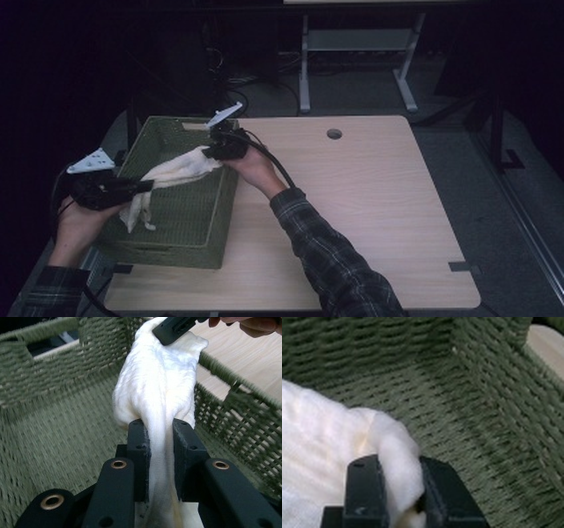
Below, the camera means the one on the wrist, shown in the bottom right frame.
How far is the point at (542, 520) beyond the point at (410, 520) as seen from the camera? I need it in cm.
Just about 18 cm.
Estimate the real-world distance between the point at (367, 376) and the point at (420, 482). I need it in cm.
27 cm
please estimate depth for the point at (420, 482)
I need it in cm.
About 9 cm from the camera.
